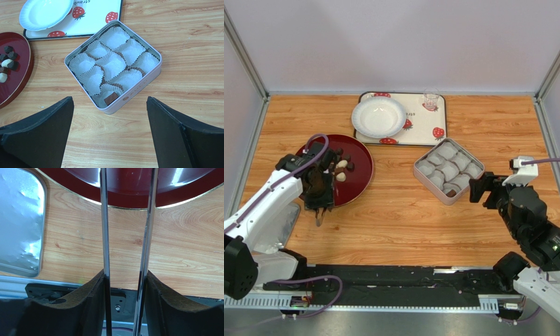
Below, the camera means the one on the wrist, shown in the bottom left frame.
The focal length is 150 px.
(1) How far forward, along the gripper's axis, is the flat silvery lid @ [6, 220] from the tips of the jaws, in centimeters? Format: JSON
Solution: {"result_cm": 9.2}
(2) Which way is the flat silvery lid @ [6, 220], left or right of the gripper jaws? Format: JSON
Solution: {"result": "left"}
